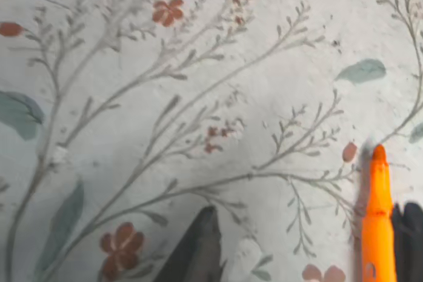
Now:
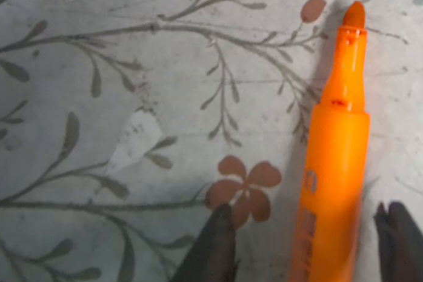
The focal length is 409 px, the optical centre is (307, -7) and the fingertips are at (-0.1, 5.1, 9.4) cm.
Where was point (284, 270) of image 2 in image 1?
out of view
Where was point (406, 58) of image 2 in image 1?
[411, 180]
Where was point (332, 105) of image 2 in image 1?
[376, 215]
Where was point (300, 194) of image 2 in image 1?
out of view
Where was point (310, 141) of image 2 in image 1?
[363, 244]
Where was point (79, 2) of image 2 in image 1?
[198, 162]
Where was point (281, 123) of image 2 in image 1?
[340, 236]
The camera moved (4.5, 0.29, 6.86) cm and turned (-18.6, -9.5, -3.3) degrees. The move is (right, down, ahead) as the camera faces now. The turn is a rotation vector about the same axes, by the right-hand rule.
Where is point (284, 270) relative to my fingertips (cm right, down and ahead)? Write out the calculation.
Match in image 1: out of view, so can't triangulate
Estimated depth ≈ 10.4 cm
Right of the camera ≈ -0.6 cm
Down from the camera ≈ 6.6 cm
Offset = (right, down, depth) - fingertips = (-0.6, 6.6, 10.4) - (-0.1, 5.1, 9.4) = (-0.5, 1.5, 1.0) cm
Would the fingertips close on that exact spot? maybe
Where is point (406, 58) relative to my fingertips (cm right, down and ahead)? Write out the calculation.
Match in image 1: (411, 180)
Lens distortion: small
Corrected for the turn = (411, 180) rotated by (18.6, 9.5, 3.3) degrees = (467, 48)
Shift in x = 467 - 406 = 61 px
Pixels from centre = 467 - 307 = 160 px
Depth = (focal length * move right - pixels from centre * move ahead) / shift = (409 * 4.5 - 160 * 6.86) / 61 = (1840.5 - 1097.6) / 61 = 742.9 / 61 = 12.2 cm
Right of the camera = (x - centre x) * depth / focal length = (406 - 307) * 12.2 / 409 = 3.0 cm
Down from the camera = (y - centre y) * depth / focal length = (58 - (-7)) * 12.2 / 409 = 1.9 cm
Offset = (right, down, depth) - fingertips = (3.0, 1.9, 12.2) - (-0.1, 5.1, 9.4) = (3.1, -3.2, 2.8) cm
Would the fingertips close on that exact spot? no
